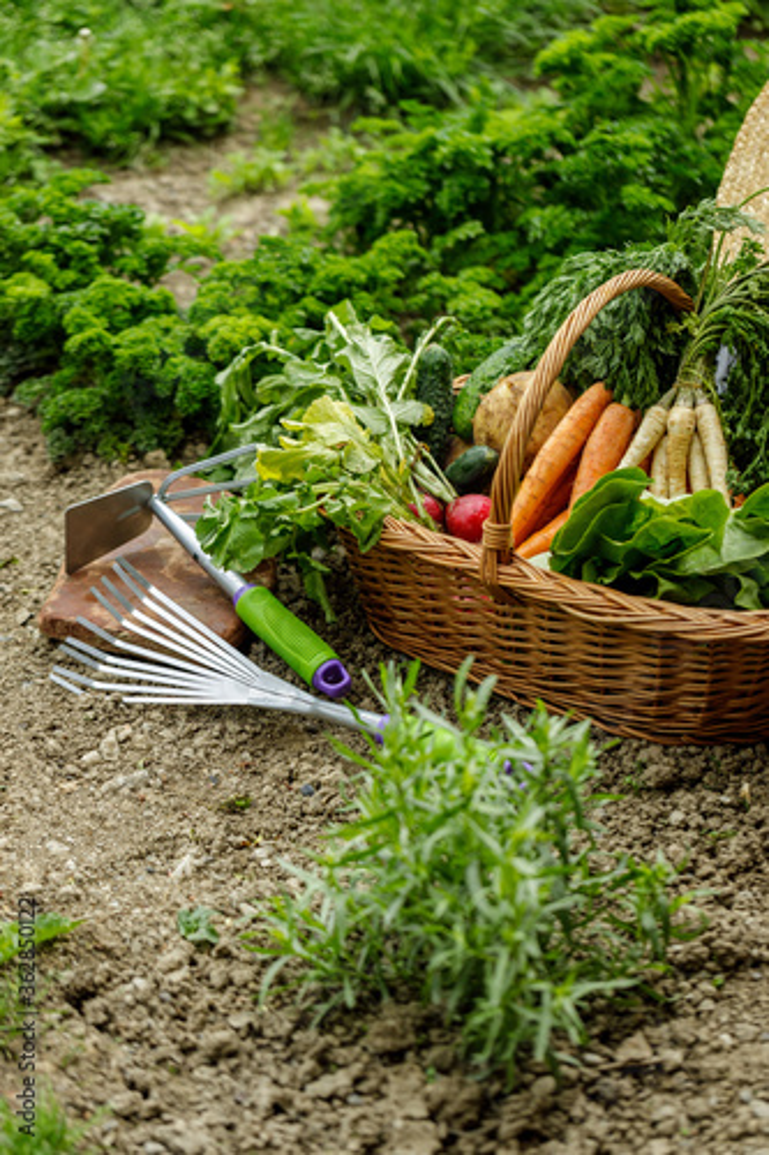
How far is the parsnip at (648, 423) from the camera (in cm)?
301.0
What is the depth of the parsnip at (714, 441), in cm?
294.9
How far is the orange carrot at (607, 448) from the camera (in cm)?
304.1
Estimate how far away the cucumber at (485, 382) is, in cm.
327.0
